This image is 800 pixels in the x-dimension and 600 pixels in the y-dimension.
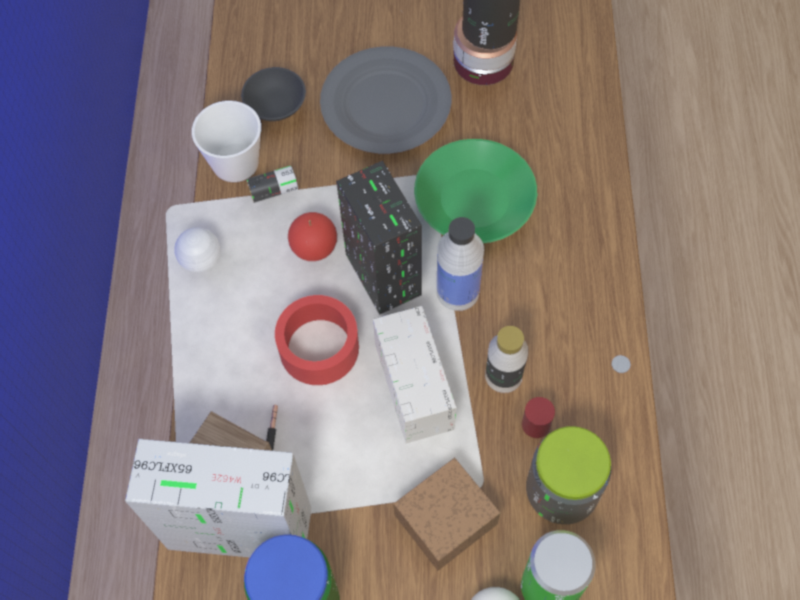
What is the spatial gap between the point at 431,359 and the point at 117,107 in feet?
4.19

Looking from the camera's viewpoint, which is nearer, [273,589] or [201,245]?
[273,589]

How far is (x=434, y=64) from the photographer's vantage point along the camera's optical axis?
1508mm

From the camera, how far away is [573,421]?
128.8cm

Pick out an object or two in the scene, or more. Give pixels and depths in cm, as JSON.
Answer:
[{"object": "plate", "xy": [385, 99], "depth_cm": 149.6}]

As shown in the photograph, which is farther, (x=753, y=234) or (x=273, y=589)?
(x=753, y=234)

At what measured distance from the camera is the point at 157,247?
2.24m

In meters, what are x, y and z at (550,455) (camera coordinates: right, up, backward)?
(0.161, -0.166, -1.157)

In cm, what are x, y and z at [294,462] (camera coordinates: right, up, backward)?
(-10.5, -16.2, -108.3)

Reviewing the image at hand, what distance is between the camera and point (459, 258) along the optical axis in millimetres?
1246

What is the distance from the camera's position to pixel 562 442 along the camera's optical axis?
1.16 m

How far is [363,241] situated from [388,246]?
1.58 inches

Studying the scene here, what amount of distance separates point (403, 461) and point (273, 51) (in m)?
0.64

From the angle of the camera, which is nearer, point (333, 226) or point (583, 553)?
point (583, 553)

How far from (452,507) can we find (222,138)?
0.59 metres

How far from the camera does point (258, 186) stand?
140.4cm

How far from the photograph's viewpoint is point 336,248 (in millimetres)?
1397

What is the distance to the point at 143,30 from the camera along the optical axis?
2473 millimetres
